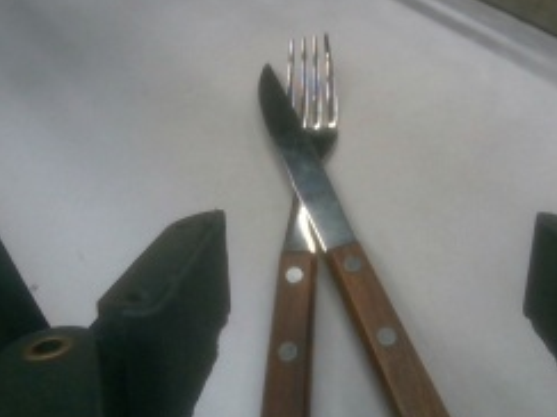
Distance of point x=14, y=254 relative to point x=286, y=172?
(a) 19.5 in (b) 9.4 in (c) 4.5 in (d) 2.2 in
(c) 4.5 in
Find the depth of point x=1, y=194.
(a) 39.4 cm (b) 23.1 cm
(b) 23.1 cm
